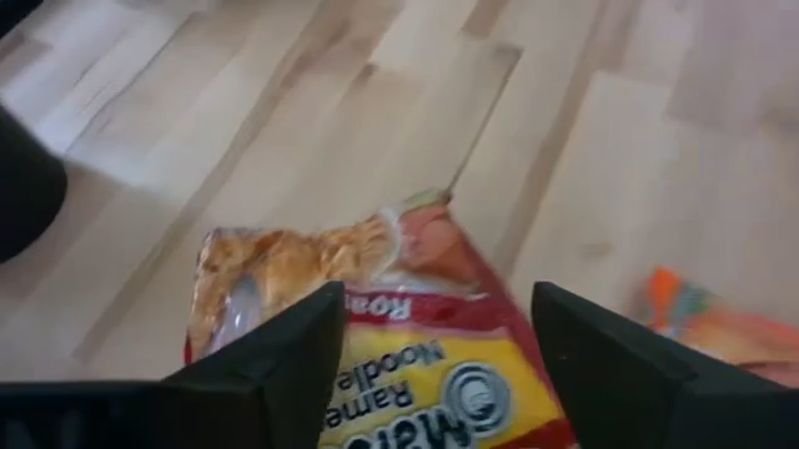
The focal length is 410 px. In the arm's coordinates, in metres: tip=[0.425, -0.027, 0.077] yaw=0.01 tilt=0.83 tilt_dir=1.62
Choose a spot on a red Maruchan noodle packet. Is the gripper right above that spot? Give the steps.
Red Maruchan noodle packet: pixel (375, 337)
Spot straight below the gripper: (438, 325)
Offset right in the image ≈ -0.021 m
Offset up in the image ≈ -0.004 m
Image right, in the arm's axes = (cos(yaw), sin(yaw)) = (cos(0.01), sin(0.01)) = (1.000, 0.010)
Image up, in the arm's axes = (-sin(yaw), cos(yaw)) = (-0.010, 1.000)
Move = offset right × image right + offset up × image up = -0.021 × (1.000, 0.010) + (-0.004) × (-0.010, 1.000) = (-0.021, -0.004) m
Goal = tip + move = (0.425, -0.027) + (-0.021, -0.004) = (0.404, -0.031) m
Distance to move = √((-0.021)² + (-0.004)²) = 0.021 m
Lined up (within 0.02 m)? 0.021 ≥ 0.02, so no
